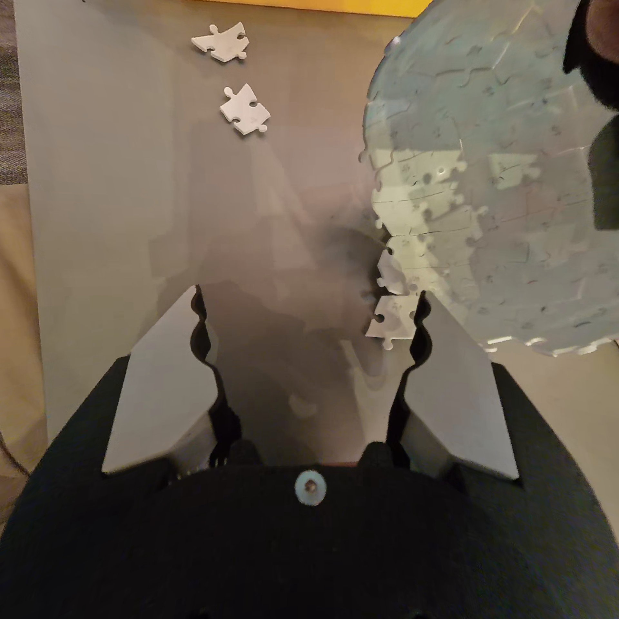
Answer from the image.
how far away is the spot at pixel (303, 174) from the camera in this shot Roughly 0.175 metres from the viewpoint.
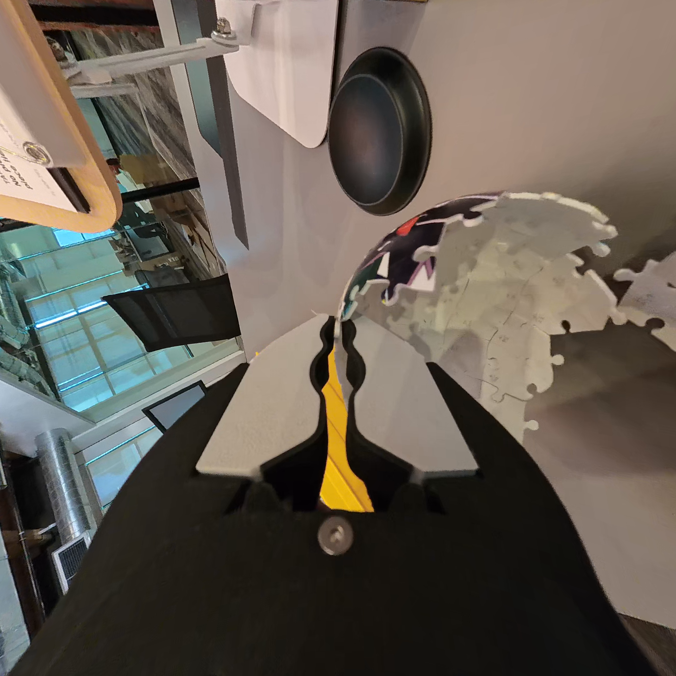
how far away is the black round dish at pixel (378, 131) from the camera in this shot Roughly 0.172 metres from the viewpoint.
